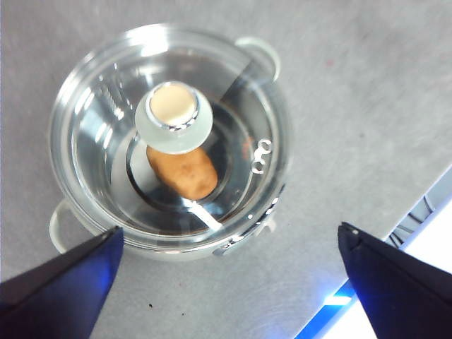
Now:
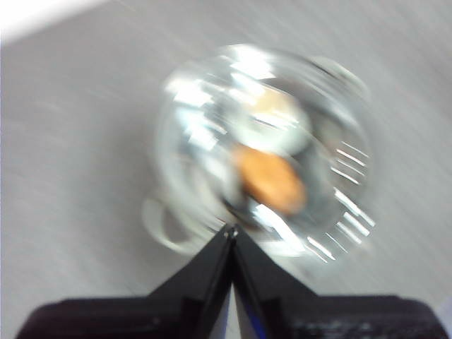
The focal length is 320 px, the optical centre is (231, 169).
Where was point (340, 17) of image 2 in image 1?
out of view
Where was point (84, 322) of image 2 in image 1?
on the gripper
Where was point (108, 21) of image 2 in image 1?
out of view
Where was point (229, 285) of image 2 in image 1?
on the gripper
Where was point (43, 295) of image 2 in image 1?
out of view
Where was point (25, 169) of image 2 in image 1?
out of view
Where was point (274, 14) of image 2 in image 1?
out of view
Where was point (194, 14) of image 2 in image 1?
out of view
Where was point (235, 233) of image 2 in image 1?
on the gripper
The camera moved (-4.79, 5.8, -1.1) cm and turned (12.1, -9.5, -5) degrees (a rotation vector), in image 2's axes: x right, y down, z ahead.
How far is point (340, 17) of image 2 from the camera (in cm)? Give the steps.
Match in image 1: out of view, so can't triangulate
Depth ≈ 63.8 cm
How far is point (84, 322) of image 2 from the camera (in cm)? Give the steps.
Match in image 1: it moves with the camera, so can't triangulate
Depth ≈ 5.2 cm
